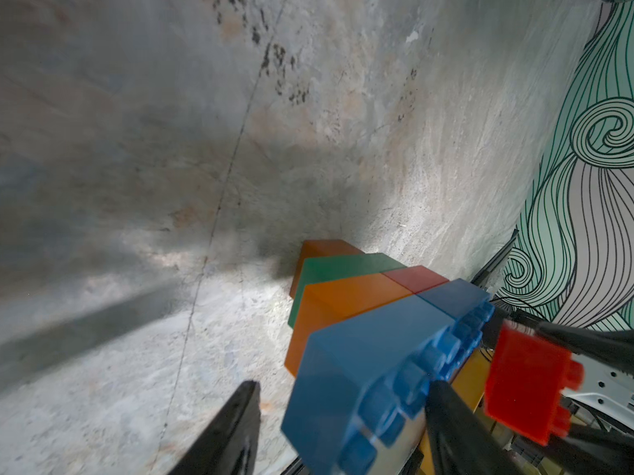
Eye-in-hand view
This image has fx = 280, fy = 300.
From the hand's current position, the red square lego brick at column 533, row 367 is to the right.
